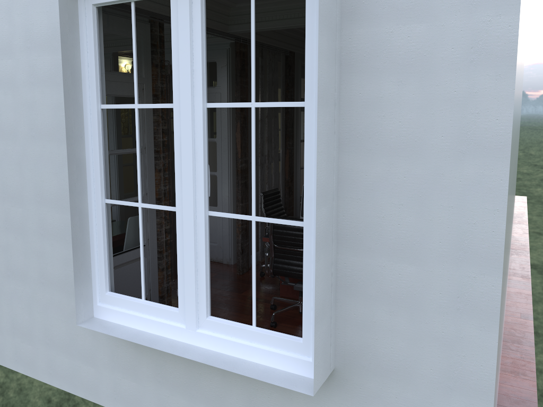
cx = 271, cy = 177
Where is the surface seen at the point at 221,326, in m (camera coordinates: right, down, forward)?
(-0.26, 0.77, 2.43)

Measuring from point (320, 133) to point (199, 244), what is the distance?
0.93 m

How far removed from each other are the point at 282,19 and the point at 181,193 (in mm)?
2798

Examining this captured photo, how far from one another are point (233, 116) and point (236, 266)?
6.23 feet

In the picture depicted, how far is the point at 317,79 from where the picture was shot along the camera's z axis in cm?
201

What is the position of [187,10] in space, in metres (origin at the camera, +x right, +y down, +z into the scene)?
(-0.41, -0.81, 2.28)

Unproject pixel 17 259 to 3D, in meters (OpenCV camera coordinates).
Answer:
(-1.83, 0.59, 3.38)

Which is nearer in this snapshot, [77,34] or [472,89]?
[472,89]

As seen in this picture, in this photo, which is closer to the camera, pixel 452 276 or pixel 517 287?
pixel 452 276

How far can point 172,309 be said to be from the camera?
8.47 feet

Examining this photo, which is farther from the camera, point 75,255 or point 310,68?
point 75,255

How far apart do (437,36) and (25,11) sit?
8.46ft

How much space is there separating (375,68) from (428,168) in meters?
0.48

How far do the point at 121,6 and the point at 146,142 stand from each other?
3.80 feet

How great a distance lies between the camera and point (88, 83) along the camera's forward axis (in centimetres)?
267

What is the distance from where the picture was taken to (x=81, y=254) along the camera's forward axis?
275 centimetres

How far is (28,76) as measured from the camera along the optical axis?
309 cm

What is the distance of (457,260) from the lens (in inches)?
76.9

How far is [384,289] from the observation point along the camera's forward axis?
6.95 feet

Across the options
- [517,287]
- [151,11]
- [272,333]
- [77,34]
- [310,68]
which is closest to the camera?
[310,68]

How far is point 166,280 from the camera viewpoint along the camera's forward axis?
4.55 m

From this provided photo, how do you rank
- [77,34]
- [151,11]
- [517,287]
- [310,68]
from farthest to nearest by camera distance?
[517,287], [151,11], [77,34], [310,68]

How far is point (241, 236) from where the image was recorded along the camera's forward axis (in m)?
5.58
